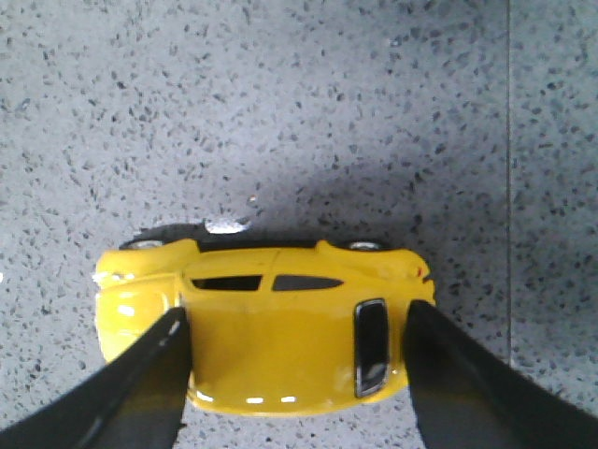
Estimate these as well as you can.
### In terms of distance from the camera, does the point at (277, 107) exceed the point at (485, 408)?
Yes.

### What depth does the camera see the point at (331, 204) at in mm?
Approximately 149mm.

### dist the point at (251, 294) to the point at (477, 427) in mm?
Approximately 61mm.

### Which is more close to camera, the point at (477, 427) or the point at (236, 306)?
The point at (477, 427).

